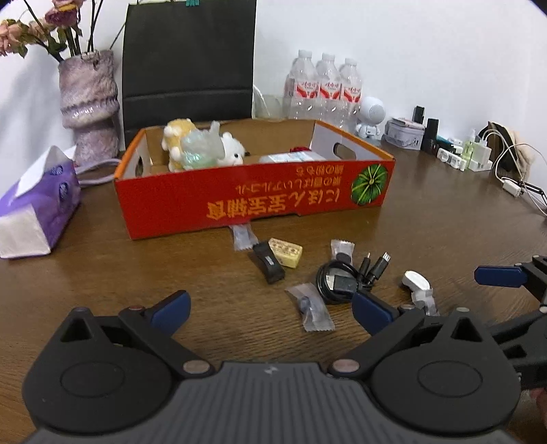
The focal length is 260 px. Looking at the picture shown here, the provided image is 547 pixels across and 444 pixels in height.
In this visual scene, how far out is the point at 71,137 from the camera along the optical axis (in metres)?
0.457

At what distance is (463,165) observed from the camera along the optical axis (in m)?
0.565

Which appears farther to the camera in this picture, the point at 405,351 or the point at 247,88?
the point at 247,88

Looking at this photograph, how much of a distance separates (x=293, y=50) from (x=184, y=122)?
36.0 centimetres

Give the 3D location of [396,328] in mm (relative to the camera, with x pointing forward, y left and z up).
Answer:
(76, -43, -34)

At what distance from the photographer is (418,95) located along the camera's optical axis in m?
0.656

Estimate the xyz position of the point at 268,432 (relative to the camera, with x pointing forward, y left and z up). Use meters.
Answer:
(0.038, 0.001, -0.039)

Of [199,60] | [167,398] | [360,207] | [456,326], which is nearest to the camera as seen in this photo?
[167,398]

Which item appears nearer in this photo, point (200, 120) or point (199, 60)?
point (199, 60)

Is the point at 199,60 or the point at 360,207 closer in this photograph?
the point at 360,207

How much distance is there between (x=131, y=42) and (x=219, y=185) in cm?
37.5

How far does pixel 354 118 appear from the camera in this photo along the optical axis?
1.994 ft

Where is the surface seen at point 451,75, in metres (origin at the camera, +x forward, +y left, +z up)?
(0.631, -0.657, 0.564)

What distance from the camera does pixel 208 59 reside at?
0.390m

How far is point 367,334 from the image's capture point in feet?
0.567

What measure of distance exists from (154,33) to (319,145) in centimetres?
39.5

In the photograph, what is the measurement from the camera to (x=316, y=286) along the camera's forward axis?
19.8 cm

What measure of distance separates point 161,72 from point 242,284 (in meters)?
0.418

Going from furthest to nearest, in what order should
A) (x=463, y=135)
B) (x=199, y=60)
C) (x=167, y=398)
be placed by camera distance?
(x=463, y=135), (x=199, y=60), (x=167, y=398)

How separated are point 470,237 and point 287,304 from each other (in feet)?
0.977

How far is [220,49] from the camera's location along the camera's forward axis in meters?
0.384

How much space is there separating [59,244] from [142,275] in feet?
0.463

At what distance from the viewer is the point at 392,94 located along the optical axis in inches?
25.13
